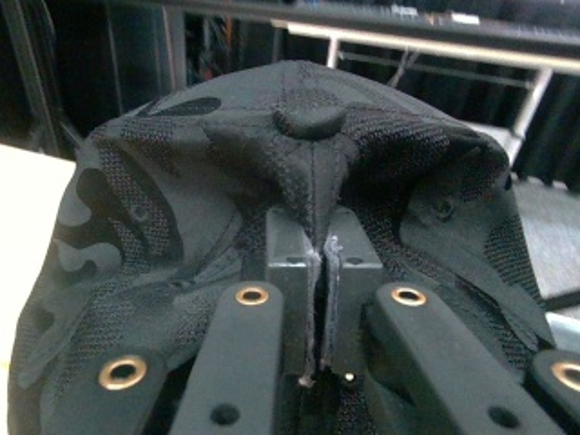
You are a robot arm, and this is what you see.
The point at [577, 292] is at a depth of 118.0 cm.
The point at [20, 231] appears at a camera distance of 48.1 cm.
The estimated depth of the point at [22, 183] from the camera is 57.4 cm.
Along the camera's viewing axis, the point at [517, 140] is 152.4 cm out.
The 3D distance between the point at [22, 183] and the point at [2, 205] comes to 6.2 cm.
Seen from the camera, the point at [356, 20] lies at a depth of 111.6 cm.
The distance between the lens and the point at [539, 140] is 193.0 cm.
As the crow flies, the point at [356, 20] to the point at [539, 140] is 130.0 cm.
